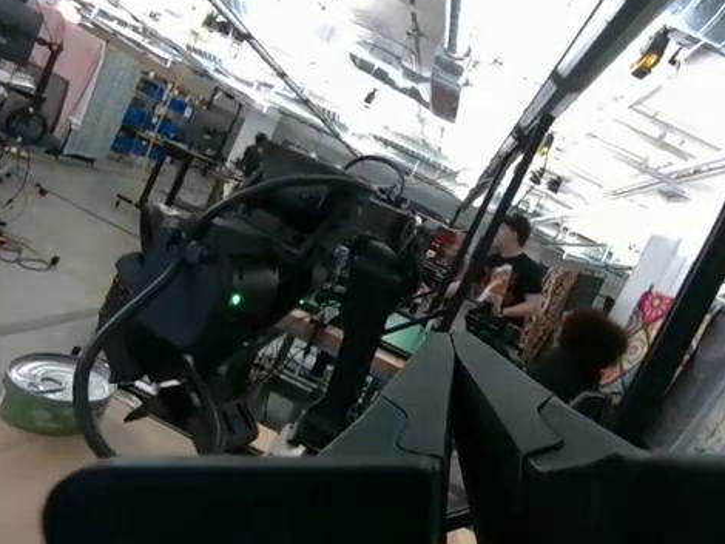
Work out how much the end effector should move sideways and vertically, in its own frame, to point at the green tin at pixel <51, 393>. Left by 307mm / down by 180mm.
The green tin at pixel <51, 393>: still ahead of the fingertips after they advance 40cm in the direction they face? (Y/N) N.
